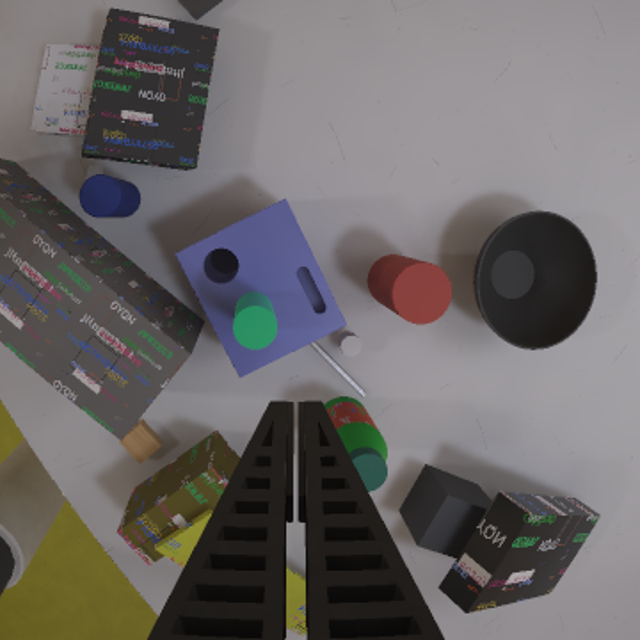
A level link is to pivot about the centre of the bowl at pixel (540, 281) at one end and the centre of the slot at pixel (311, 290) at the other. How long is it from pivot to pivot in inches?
7.4
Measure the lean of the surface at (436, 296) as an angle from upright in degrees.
90
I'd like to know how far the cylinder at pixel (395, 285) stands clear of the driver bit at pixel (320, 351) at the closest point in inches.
2.3
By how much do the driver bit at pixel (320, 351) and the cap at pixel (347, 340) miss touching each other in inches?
0.4
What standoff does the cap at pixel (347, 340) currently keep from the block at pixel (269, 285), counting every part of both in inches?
0.9
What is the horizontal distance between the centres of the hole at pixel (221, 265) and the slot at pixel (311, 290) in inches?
2.5
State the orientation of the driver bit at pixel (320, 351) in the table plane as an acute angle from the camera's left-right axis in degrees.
47
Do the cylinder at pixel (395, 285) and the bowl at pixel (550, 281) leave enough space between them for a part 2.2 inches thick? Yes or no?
No.
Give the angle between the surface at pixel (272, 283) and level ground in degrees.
1
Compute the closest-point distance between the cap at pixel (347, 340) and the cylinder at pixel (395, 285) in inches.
1.3
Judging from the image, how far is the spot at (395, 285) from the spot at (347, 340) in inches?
3.3
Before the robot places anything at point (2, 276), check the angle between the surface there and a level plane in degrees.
0
